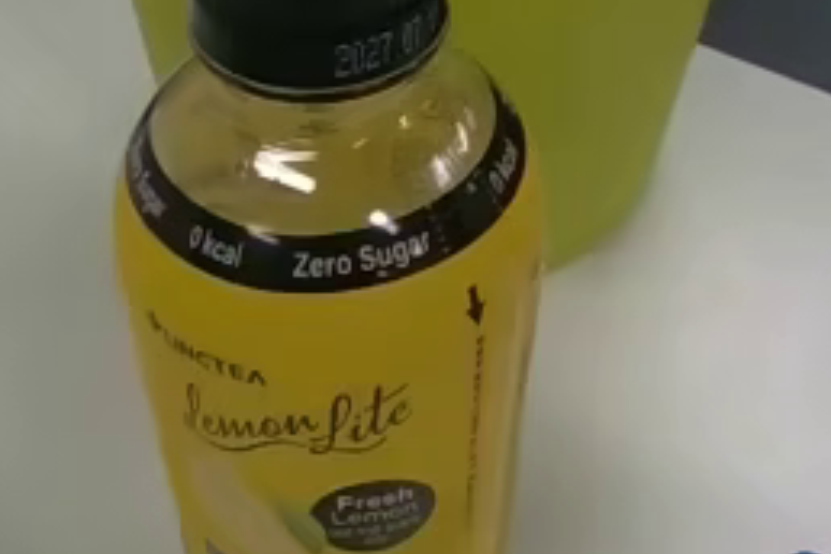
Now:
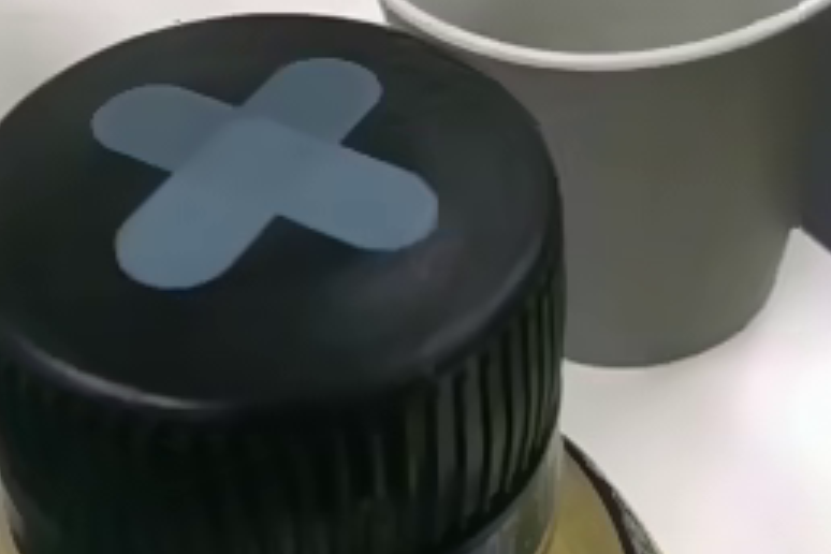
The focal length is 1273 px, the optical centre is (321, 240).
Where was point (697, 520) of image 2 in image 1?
out of view
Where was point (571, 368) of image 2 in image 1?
out of view
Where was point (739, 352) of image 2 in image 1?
out of view
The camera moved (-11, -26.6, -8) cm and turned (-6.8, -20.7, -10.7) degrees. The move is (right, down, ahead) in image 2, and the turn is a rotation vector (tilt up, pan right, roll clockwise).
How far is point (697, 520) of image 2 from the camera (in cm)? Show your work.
Match in image 1: out of view, so can't triangulate
Depth by eye ≈ 55.3 cm
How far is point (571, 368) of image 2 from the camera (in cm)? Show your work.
Match in image 1: out of view, so can't triangulate
Depth by eye ≈ 61.3 cm
